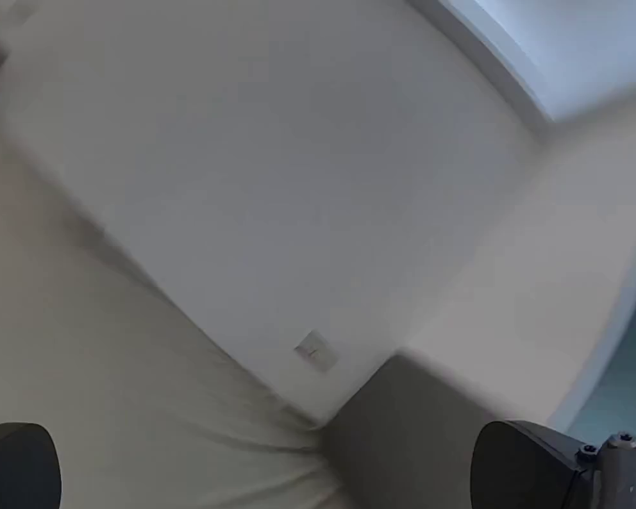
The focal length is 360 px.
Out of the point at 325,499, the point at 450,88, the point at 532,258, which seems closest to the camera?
the point at 325,499

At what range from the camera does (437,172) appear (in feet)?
5.24

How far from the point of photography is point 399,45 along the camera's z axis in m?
1.56

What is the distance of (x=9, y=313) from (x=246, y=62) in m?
1.36

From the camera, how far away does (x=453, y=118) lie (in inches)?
63.88

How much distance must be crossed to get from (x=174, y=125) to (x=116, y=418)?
119.3cm

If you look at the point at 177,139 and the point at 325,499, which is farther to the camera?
the point at 177,139

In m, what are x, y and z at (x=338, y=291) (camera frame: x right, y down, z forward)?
(0.084, 0.151, 1.494)

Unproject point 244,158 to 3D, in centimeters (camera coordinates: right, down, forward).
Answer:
(-28.9, -38.5, 140.0)

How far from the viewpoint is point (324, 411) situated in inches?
58.42

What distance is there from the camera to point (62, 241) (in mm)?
811

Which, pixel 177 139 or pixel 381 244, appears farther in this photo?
pixel 381 244

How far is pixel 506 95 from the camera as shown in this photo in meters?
1.68

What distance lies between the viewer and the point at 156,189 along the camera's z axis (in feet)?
4.32

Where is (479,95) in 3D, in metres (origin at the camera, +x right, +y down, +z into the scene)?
(0.853, -0.805, 1.664)

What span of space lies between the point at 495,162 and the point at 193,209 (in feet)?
4.77

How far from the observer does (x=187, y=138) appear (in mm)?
1344

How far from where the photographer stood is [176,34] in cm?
131.8

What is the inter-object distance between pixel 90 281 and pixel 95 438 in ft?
1.72

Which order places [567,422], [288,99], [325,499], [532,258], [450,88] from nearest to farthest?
[567,422]
[325,499]
[532,258]
[288,99]
[450,88]

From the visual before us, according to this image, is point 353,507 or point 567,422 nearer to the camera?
point 567,422

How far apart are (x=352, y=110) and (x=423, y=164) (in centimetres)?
39.8

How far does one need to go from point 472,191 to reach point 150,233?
1.45 m
